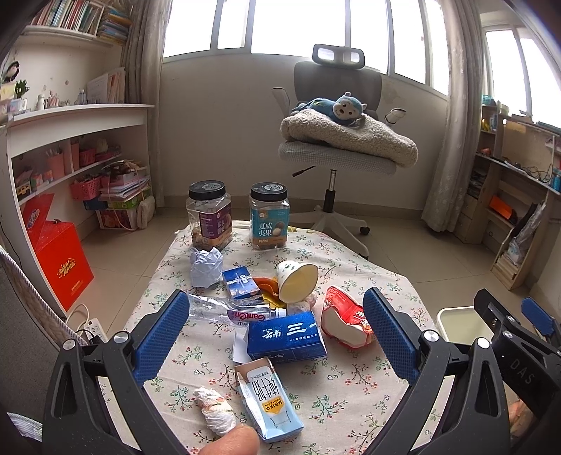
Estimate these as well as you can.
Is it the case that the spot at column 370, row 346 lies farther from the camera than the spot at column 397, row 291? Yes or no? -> No
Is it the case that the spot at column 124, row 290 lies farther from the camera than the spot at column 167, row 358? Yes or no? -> Yes
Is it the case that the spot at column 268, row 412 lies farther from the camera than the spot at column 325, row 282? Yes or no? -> No
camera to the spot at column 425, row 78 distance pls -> 102.1 centimetres
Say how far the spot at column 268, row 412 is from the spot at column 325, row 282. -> 31.6 centimetres
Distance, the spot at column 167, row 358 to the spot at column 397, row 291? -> 49.3 centimetres
